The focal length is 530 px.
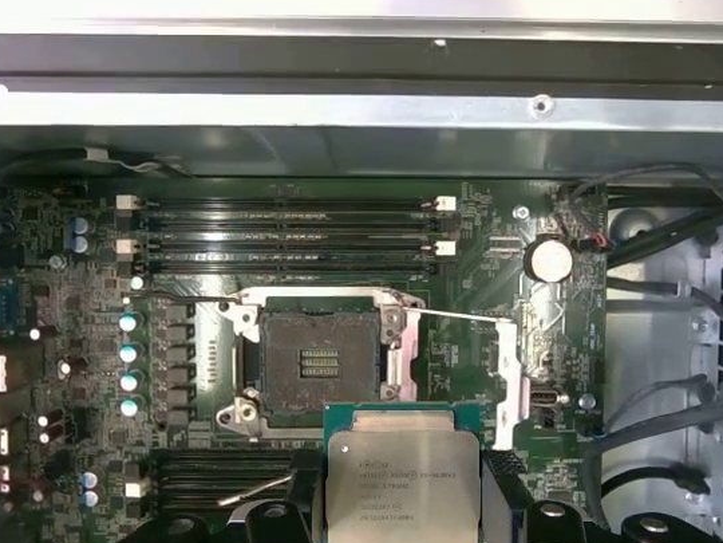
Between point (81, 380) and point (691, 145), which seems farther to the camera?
point (81, 380)

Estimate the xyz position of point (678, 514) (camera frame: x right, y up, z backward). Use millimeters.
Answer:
(174, -133, -285)

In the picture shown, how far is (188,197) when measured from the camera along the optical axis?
0.860 ft

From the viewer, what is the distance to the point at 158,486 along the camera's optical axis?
10.34 inches

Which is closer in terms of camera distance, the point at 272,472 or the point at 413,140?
the point at 413,140

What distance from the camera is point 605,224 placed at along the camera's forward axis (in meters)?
0.26

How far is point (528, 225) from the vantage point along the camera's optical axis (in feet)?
0.86

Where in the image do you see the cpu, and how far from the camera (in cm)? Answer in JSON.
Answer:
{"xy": [402, 503], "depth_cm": 14.4}

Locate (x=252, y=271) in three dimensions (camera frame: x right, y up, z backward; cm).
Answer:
(-5.4, 0.0, -26.3)

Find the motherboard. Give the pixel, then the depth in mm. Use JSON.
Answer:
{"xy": [93, 342], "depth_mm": 267}

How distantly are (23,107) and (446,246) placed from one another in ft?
0.57

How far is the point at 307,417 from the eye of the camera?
26.7 centimetres

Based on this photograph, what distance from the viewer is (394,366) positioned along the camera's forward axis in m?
0.26

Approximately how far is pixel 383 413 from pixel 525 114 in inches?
3.44

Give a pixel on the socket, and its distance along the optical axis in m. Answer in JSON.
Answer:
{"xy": [320, 365], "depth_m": 0.263}

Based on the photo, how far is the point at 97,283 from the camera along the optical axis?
10.44 inches

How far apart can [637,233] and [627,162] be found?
0.08 meters

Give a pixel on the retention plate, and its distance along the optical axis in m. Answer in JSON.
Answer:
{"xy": [509, 382], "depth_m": 0.218}

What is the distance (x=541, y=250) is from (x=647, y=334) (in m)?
0.08

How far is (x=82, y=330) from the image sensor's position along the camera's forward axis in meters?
0.27
